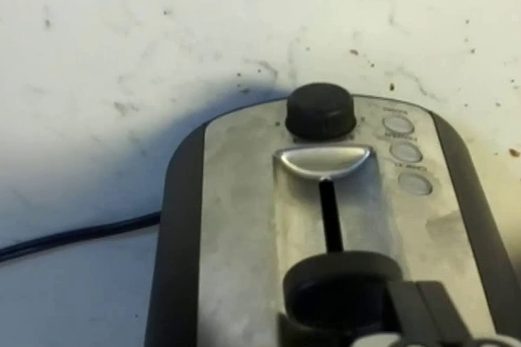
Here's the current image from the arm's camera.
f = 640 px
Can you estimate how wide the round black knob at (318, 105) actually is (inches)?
1.1 in
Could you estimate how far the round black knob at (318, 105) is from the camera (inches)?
10.0 in
